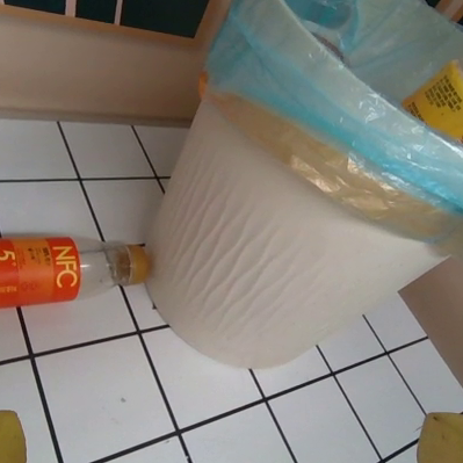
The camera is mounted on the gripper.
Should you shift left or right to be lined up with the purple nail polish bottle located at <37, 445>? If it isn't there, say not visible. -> not visible
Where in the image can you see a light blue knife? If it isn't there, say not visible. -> not visible
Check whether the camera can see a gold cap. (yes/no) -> Yes
